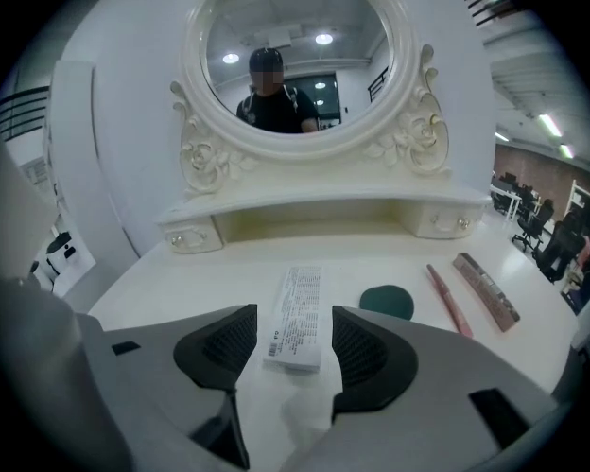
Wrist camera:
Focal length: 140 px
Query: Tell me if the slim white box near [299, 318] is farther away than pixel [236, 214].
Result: no
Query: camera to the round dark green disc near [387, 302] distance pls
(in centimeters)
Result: About 12.5 cm.
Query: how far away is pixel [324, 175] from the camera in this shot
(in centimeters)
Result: 29.2 cm, roughly.
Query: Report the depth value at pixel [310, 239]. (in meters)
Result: 0.271 m from the camera.
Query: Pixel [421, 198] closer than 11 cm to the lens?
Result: no
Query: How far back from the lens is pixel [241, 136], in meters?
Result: It's 0.256 m away.
